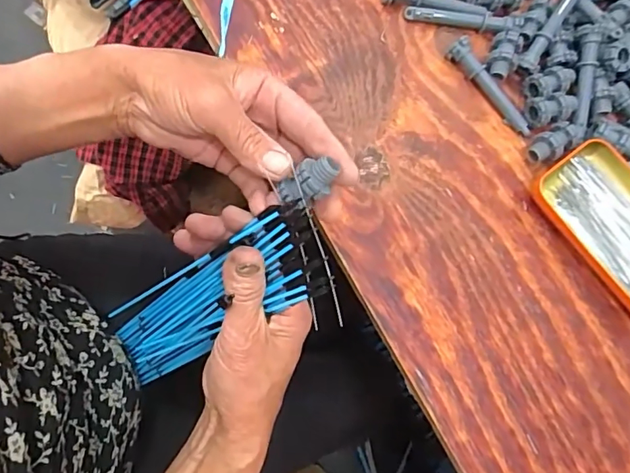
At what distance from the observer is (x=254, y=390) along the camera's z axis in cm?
29.5

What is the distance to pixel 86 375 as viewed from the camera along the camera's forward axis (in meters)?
0.39

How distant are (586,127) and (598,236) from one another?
0.303 ft

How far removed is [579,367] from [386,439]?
769 millimetres

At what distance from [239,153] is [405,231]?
0.15 meters

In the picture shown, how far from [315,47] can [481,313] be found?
0.25m

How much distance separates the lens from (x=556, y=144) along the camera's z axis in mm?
404

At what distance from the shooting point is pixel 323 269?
0.28 meters

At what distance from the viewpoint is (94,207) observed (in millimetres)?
830

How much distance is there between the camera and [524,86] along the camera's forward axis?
0.43 meters

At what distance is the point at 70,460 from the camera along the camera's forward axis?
0.34 m

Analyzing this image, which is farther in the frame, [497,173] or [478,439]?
[497,173]

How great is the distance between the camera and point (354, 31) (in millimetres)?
420

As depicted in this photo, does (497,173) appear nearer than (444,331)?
No

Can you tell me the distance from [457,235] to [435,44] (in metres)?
0.17

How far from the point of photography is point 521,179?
41.5 centimetres

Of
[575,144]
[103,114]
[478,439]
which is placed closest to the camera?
[103,114]

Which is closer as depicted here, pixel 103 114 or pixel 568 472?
pixel 103 114

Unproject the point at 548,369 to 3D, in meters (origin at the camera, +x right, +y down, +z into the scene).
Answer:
(0.170, 0.097, 0.376)

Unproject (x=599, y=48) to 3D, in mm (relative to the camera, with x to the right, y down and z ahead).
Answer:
(229, -152, 419)

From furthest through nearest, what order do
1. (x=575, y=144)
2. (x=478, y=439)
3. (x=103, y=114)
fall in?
(x=575, y=144)
(x=478, y=439)
(x=103, y=114)

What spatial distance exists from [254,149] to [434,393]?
0.694ft

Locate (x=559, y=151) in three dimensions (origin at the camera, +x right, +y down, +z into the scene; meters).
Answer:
(0.190, -0.067, 0.403)
